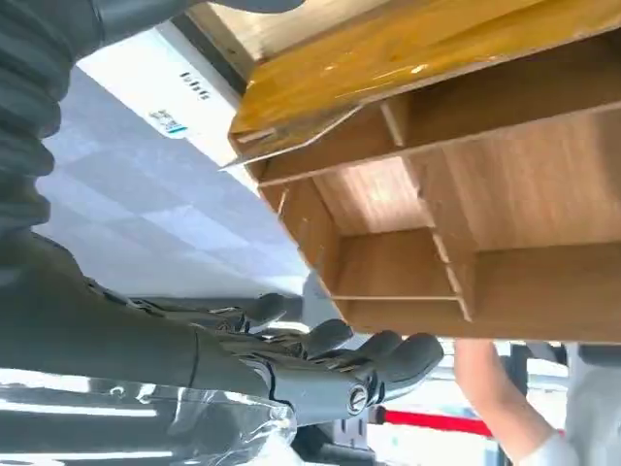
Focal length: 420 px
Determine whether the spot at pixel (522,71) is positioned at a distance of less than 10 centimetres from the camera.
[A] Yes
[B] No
B

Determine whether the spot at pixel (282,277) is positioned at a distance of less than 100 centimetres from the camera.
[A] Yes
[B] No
B

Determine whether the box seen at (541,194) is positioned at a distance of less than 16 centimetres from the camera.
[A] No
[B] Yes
A

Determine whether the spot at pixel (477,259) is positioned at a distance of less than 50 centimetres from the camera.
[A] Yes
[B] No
A

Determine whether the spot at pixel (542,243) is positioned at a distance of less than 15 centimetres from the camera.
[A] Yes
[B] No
B

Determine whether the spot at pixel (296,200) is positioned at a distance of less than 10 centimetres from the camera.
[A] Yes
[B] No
B

